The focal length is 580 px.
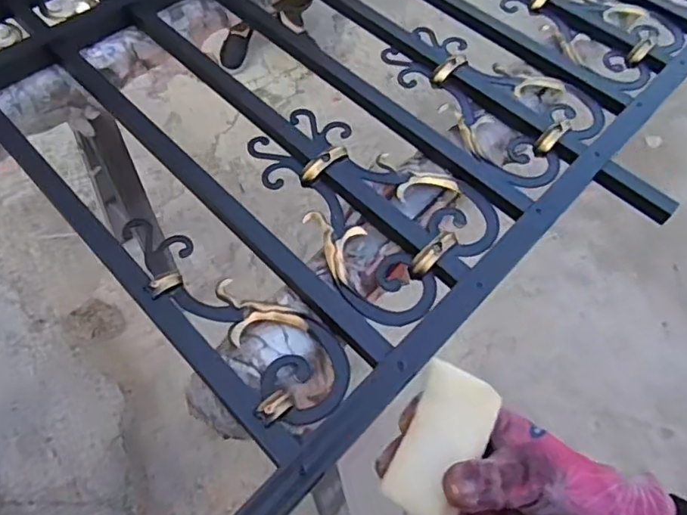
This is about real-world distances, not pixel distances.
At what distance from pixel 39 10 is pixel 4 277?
771mm

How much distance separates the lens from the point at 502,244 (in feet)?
2.26

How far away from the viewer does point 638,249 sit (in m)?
1.52

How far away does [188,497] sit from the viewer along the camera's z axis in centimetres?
121.0

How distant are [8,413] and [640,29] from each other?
4.658 feet

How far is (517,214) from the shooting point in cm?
71.1

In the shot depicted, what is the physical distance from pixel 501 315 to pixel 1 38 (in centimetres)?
118.6

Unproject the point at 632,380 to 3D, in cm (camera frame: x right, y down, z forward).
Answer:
(65.8, 27.0, 140.7)

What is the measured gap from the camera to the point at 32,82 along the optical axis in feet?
2.59

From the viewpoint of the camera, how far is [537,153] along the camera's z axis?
2.555 ft

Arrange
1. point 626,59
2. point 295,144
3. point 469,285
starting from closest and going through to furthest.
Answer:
point 469,285, point 295,144, point 626,59

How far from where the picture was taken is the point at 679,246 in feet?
5.03

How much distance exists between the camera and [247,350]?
623 millimetres

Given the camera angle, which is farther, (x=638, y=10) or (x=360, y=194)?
(x=638, y=10)

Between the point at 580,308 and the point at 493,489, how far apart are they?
1.24 m

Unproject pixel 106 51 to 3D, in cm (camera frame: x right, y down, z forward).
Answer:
(-36.4, -31.8, 83.7)

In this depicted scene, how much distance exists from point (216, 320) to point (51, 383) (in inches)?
33.65

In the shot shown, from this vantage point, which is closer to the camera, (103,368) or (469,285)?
(469,285)

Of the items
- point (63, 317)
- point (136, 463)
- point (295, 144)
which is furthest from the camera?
point (63, 317)

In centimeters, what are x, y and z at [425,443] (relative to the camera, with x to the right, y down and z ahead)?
(4.7, 10.6, 36.0)

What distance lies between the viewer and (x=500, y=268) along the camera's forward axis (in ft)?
2.20

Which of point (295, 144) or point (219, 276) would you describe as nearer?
point (295, 144)

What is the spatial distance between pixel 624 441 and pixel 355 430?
1015 millimetres
